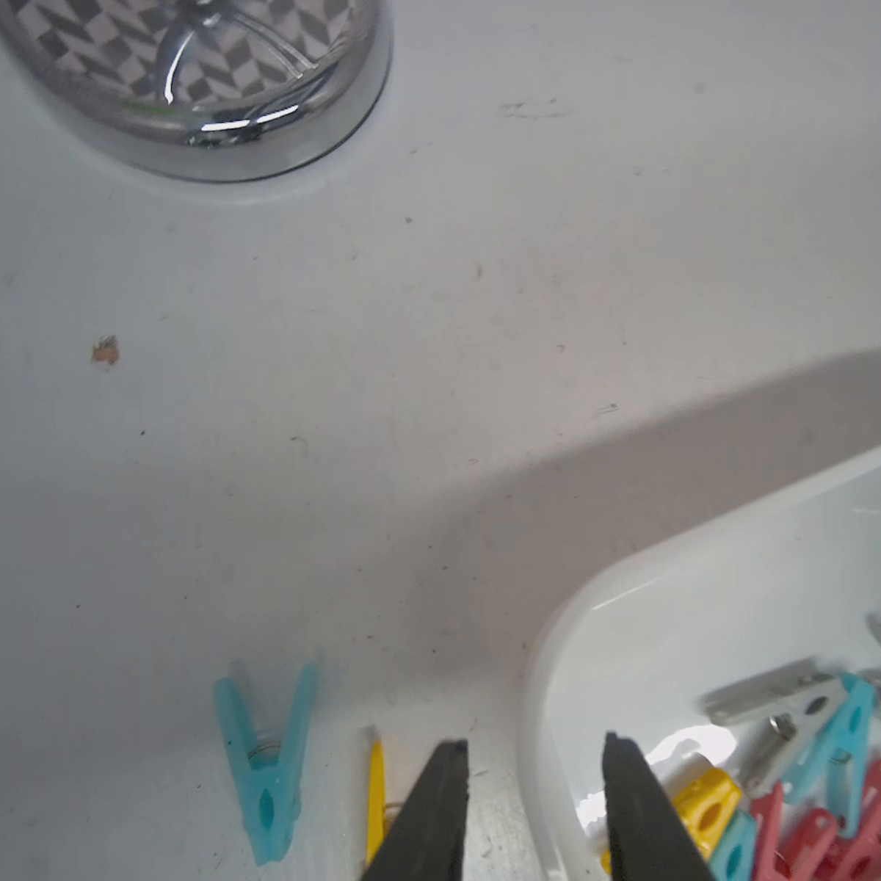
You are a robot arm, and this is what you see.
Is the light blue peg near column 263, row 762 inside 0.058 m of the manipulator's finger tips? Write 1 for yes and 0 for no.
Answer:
0
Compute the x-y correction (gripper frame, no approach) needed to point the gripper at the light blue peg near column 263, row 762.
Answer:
left 0.079 m, then down 0.072 m
